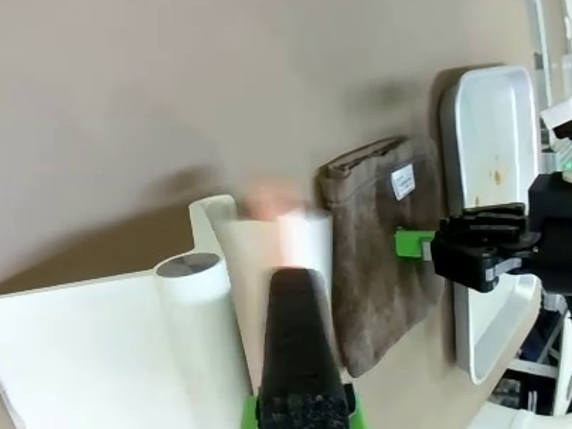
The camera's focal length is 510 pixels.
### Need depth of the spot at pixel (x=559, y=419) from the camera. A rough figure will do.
Around 769 mm.

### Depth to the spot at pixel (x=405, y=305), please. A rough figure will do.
Around 436 mm.

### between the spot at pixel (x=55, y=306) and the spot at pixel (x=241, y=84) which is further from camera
The spot at pixel (x=241, y=84).

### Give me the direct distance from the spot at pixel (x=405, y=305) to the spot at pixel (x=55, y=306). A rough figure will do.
Around 322 mm.

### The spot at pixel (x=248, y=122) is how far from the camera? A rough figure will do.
Around 300 mm.

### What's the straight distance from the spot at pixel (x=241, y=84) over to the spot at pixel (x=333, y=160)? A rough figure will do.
Around 100 mm.

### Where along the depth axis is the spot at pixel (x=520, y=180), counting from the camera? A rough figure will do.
Around 707 mm.

